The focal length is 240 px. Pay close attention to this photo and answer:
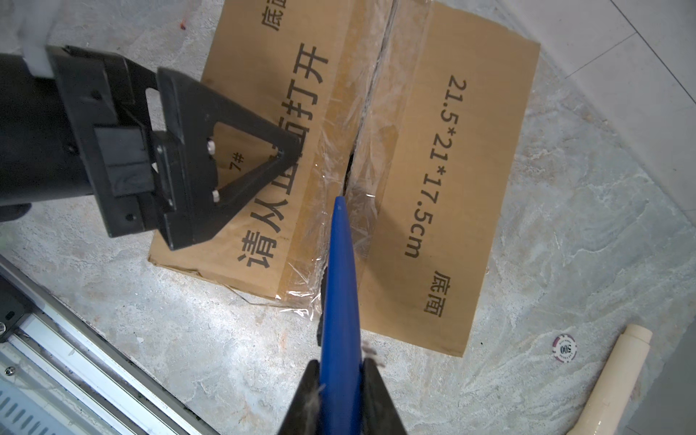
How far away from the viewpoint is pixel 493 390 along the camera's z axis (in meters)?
0.368

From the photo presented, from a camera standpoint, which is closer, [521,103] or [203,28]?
[521,103]

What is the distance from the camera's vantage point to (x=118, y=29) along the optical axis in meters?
0.317

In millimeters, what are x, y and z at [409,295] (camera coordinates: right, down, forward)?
(49, 37, 160)

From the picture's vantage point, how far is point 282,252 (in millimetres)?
155

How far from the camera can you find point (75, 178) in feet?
0.361

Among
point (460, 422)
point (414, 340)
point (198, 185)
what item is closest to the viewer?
point (198, 185)

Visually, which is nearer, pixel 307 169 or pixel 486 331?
pixel 307 169

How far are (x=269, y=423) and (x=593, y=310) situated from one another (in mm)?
522

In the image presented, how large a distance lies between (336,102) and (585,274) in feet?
1.579

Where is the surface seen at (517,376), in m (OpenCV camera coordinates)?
(0.280, 0.201, 0.373)

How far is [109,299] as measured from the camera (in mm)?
310

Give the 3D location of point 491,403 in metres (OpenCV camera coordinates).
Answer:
(0.237, 0.237, 0.367)

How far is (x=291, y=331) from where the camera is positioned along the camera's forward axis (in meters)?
0.336

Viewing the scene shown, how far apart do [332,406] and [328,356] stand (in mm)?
13

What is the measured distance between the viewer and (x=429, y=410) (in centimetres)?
35.6

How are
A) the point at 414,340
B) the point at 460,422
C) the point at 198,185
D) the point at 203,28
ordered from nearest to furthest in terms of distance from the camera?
the point at 198,185 → the point at 414,340 → the point at 203,28 → the point at 460,422

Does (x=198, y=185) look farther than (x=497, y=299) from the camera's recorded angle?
No

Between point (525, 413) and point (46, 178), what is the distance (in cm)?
56.8

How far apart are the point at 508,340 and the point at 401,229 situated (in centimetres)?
34.2

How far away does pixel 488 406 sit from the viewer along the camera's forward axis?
367 millimetres

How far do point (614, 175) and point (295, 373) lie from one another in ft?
1.910

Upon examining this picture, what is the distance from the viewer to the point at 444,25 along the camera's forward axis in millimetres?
168
